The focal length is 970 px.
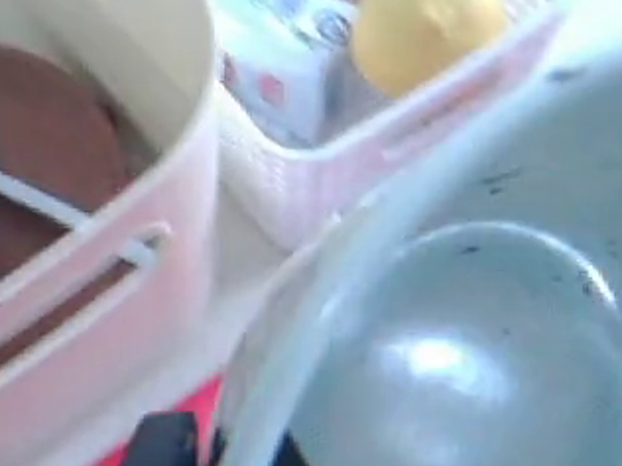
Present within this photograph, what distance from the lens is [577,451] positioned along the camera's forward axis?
0.17 metres

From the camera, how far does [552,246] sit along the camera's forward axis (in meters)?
0.16

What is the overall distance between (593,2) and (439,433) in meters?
0.35

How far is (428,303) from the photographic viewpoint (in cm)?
16.1

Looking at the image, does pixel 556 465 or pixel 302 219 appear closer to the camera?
pixel 556 465

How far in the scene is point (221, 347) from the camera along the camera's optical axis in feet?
1.24

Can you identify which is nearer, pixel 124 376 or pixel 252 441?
pixel 252 441

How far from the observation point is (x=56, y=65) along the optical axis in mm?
394

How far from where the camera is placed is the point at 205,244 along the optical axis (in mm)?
329

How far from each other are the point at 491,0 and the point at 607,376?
8.40 inches

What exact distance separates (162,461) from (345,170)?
245 mm

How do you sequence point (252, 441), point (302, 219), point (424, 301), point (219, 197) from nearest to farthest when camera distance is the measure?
point (252, 441) < point (424, 301) < point (302, 219) < point (219, 197)

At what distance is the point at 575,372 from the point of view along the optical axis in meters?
0.17

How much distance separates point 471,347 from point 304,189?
18.0 centimetres

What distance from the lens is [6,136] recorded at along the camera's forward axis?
0.39 m

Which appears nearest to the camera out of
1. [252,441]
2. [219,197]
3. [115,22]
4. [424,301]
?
[252,441]

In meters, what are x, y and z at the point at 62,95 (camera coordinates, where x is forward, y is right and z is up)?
(0.390, -0.102, 0.057)

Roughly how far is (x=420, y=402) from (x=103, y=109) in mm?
263

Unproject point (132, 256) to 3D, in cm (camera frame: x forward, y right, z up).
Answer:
(29.5, -5.5, -0.7)

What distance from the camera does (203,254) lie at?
333 millimetres

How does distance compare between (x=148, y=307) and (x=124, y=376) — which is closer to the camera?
(x=148, y=307)

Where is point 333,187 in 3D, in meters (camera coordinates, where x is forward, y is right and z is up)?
(0.346, 0.008, 0.016)

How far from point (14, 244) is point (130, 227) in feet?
0.41
